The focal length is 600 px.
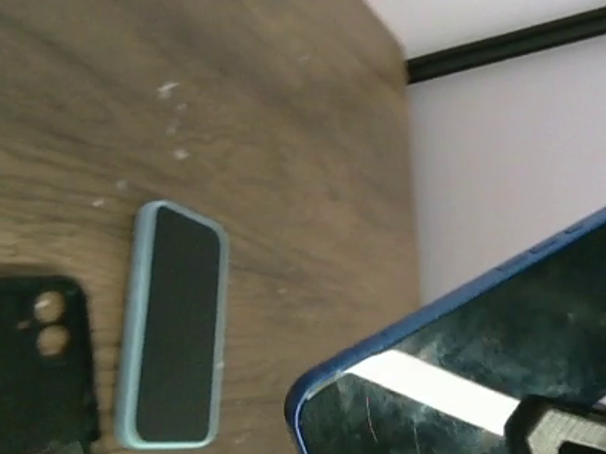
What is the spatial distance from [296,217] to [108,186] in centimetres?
21.9

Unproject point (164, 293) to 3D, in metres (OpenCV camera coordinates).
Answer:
(-0.085, 0.042, 0.382)

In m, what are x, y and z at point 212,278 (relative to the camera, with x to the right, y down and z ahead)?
(-0.061, 0.036, 0.422)

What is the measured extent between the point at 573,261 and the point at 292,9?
19.54 inches

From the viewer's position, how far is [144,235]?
37.8 cm

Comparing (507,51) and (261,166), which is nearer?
(261,166)

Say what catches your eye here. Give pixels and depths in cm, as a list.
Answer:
- blue phone (482, 373): 18.3 cm

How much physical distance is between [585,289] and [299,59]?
472 millimetres

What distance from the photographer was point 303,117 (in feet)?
1.975

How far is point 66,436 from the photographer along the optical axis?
0.313 m

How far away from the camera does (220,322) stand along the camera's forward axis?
16.78 inches

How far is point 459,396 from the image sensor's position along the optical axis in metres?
0.181

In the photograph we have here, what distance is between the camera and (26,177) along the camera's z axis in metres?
0.328

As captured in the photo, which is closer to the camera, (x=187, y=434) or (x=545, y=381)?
(x=545, y=381)

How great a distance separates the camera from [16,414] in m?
0.294

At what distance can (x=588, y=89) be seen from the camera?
2.668 feet

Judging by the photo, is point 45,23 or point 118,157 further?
point 118,157

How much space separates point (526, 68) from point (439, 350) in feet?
2.616
